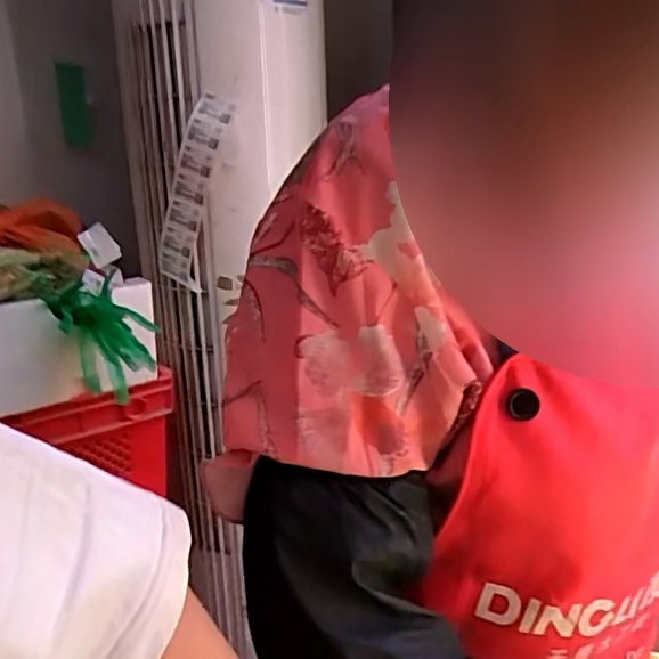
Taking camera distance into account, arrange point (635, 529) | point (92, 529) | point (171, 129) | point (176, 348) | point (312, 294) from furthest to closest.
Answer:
point (176, 348)
point (171, 129)
point (635, 529)
point (312, 294)
point (92, 529)

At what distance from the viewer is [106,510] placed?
281 mm

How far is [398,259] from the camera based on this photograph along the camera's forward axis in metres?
0.369

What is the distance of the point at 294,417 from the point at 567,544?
7.66 inches

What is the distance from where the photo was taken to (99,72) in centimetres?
116.9

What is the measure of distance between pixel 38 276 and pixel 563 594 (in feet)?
2.617

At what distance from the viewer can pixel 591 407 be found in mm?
399

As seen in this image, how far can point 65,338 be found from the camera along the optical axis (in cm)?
93.5

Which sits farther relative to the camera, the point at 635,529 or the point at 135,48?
the point at 135,48

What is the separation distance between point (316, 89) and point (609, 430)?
2.814 feet

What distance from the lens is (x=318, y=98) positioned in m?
1.125

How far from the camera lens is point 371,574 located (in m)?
0.388

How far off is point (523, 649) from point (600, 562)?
3.16 inches

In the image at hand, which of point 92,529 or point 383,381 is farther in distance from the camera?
point 383,381

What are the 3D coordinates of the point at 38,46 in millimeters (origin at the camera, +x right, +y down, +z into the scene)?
(-547, -532, 1243)

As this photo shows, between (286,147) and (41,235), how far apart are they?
17.55 inches

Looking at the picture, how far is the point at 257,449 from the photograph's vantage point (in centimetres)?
38.7

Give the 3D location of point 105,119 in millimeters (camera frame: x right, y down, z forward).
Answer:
(-419, -393, 1237)

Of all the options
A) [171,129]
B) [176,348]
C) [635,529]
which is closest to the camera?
[635,529]

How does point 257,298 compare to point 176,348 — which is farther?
point 176,348

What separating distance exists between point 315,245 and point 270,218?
4.8cm

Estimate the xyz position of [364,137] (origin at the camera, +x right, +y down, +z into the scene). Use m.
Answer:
(0.020, -0.112, 0.384)

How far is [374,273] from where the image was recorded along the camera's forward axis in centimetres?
36.8
